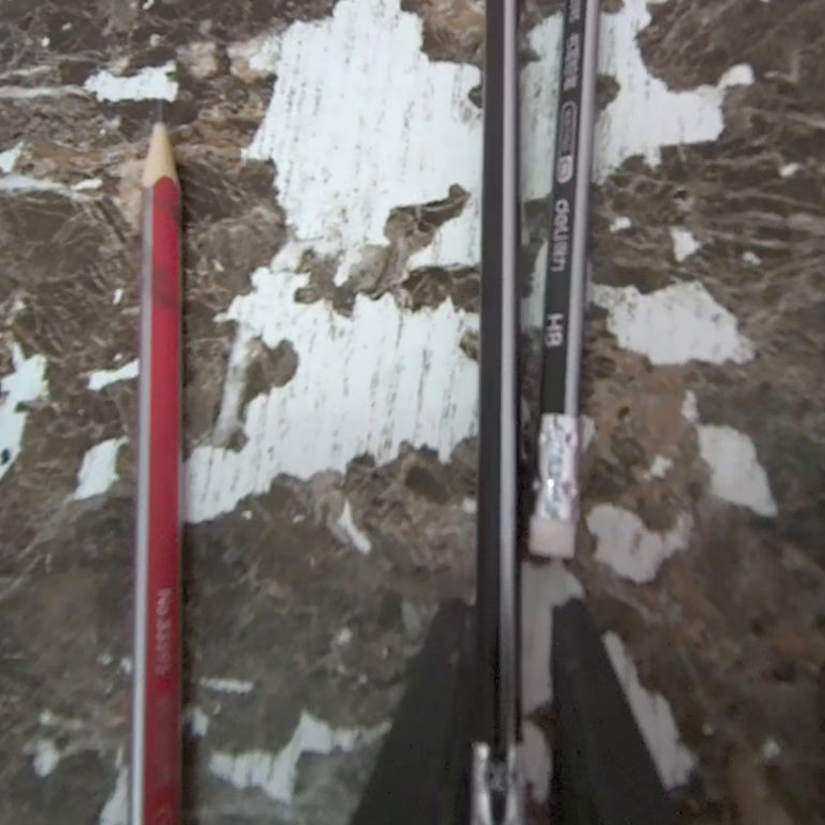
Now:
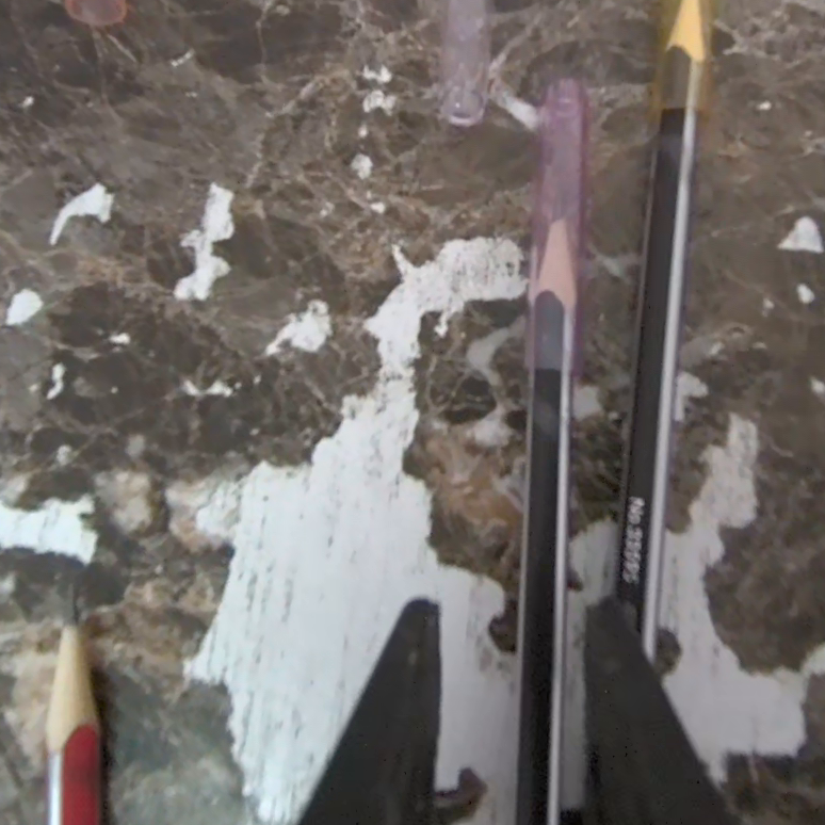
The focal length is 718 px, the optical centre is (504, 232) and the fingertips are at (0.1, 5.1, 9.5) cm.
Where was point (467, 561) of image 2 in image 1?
[451, 57]
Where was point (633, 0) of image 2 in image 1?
out of view
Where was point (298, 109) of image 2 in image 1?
out of view
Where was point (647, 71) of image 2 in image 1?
out of view
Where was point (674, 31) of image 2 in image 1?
out of view
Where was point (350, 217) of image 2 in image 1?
out of view
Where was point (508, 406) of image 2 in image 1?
out of view
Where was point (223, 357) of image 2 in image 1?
out of view
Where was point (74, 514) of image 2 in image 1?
[161, 73]
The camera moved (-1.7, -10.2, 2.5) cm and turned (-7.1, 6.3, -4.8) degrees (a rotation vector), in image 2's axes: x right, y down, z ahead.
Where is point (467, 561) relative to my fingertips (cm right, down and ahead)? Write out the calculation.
Same point in image 1: (451, 57)
Lens distortion: small
Without the rotation = (451, 57) rotated by (7.1, -6.3, 4.8) degrees = (386, -51)
Shift in y = -51 - 561 = -612 px
Pixels from centre = -51 - 232 = -283 px
Depth = (focal length × move down - pixels from centre × move ahead) / shift = (718 × (-10.2) - (-283) × 2.5) / (-612) = (-7323.6 - (-707.5)) / (-612) = -6616.1 / (-612) = 10.8 cm
Right of the camera ≈ -0.5 cm
Down from the camera ≈ 4.6 cm
From the fingertips = (right, down, depth) - fingertips = (-0.5, 4.6, 10.8) - (0.1, 5.1, 9.5) = (-0.6, -0.5, 1.3) cm
Is that point where the fingertips would close? maybe
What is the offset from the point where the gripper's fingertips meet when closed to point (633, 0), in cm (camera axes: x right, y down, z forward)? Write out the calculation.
Same point in image 1: out of view, so can't triangulate
Depth ≈ 13.7 cm
Right of the camera ≈ 2.5 cm
Down from the camera ≈ -4.1 cm
From the fingertips = (right, down, depth) - fingertips = (2.5, -4.1, 13.7) - (0.1, 5.1, 9.5) = (2.4, -9.2, 4.2) cm
Is that point where the fingertips would close? no
